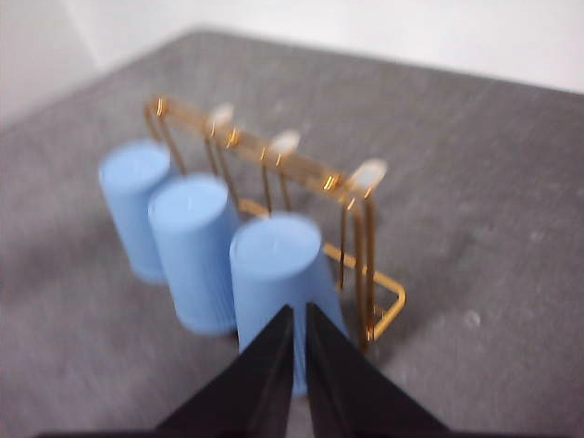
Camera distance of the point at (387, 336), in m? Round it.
About 0.36 metres
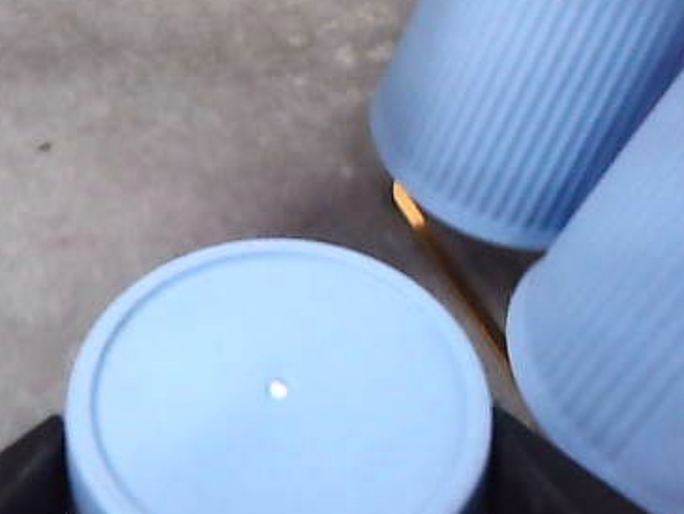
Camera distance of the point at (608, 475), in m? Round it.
About 0.18 metres
